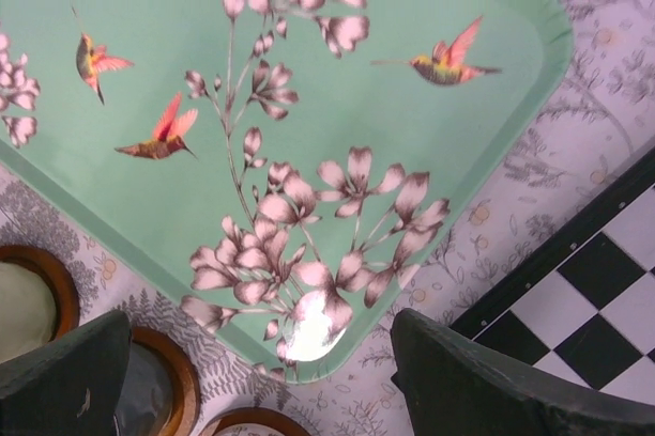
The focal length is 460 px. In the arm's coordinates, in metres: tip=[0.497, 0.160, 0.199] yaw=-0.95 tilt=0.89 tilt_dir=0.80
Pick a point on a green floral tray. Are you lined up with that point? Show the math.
Green floral tray: pixel (267, 143)
Going straight down, the gripper lands at: (322, 286)
Gap right in the picture ≈ -0.039 m
Gap up in the picture ≈ 0.105 m
Picture right, in the arm's axes = (cos(yaw), sin(yaw)) = (cos(-0.95), sin(-0.95)) = (0.582, -0.813)
Picture up, in the arm's axes = (-sin(yaw), cos(yaw)) = (0.813, 0.582)
Move = gap right × picture right + gap up × picture up = -0.039 × (0.582, -0.813) + 0.105 × (0.813, 0.582) = (0.063, 0.093) m
Goal = tip + move = (0.497, 0.160) + (0.063, 0.093) = (0.560, 0.253) m
Length of the move = √(0.063² + 0.093²) = 0.112 m
Lined up (within 0.02 m)? 0.112 ≥ 0.02, so no
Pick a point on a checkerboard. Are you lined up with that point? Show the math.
Checkerboard: pixel (607, 317)
Going straight down, the gripper lands at: (322, 286)
Gap right in the picture ≈ 0.175 m
Gap up in the picture ≈ -0.018 m
Picture right, in the arm's axes = (cos(yaw), sin(yaw)) = (cos(-0.95), sin(-0.95)) = (0.582, -0.813)
Picture up, in the arm's axes = (-sin(yaw), cos(yaw)) = (0.813, 0.582)
Move = gap right × picture right + gap up × picture up = 0.175 × (0.582, -0.813) + (-0.018) × (0.813, 0.582) = (0.087, -0.153) m
Goal = tip + move = (0.497, 0.160) + (0.087, -0.153) = (0.584, 0.007) m
Length of the move = √(0.087² + (-0.153)²) = 0.176 m
Lined up (within 0.02 m)? 0.176 ≥ 0.02, so no
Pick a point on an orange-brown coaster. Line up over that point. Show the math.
Orange-brown coaster: pixel (150, 339)
Going straight down, the gripper lands at: (322, 286)
Gap right in the picture ≈ -0.133 m
Gap up in the picture ≈ -0.041 m
Picture right, in the arm's axes = (cos(yaw), sin(yaw)) = (cos(-0.95), sin(-0.95)) = (0.582, -0.813)
Picture up, in the arm's axes = (-sin(yaw), cos(yaw)) = (0.813, 0.582)
Move = gap right × picture right + gap up × picture up = -0.133 × (0.582, -0.813) + (-0.041) × (0.813, 0.582) = (-0.111, 0.084) m
Goal = tip + move = (0.497, 0.160) + (-0.111, 0.084) = (0.386, 0.244) m
Length of the move = √((-0.111)² + 0.084²) = 0.139 m
Lined up already (within 0.02 m)? 0.139 ≥ 0.02, so no
